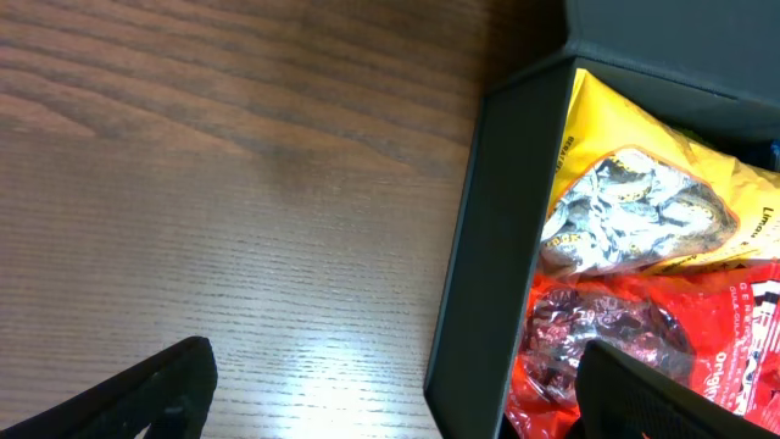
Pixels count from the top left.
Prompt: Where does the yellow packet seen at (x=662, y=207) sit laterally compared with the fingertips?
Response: Right 12.1 centimeters

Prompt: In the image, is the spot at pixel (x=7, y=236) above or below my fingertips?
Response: Above

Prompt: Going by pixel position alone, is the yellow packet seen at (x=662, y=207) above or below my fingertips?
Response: Above

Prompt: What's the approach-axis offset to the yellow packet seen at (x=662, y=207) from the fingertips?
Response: Roughly 9.0 centimeters

